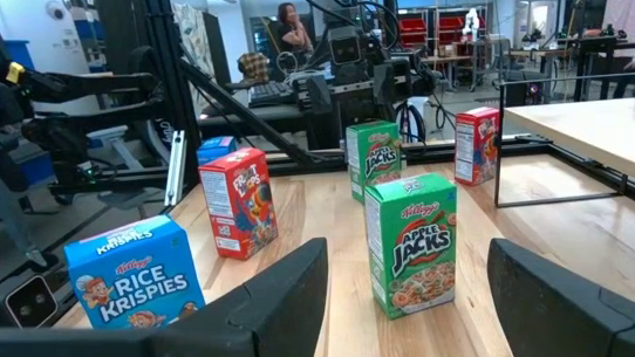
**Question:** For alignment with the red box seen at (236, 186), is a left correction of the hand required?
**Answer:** yes

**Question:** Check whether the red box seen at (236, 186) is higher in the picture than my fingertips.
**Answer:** Yes.

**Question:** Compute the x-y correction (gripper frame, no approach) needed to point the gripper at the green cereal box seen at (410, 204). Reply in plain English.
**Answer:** Move the gripper 2 centimeters right and 7 centimeters down.

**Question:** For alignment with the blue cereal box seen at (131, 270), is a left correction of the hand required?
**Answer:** yes

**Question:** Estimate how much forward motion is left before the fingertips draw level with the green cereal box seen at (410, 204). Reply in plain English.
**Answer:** About 20 centimeters.

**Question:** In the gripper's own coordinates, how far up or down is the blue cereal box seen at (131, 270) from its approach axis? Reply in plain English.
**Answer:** You need 9 centimeters down.

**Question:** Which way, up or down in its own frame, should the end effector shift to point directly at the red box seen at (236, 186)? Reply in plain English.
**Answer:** In gripper coordinates, pointing straight at the red box seen at (236, 186) requires the gripper to move down.

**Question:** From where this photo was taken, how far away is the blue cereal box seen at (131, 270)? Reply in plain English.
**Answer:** About 26 centimeters.

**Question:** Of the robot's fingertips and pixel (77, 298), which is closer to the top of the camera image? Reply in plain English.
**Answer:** The robot's fingertips are closer to the top edge than pixel (77, 298).

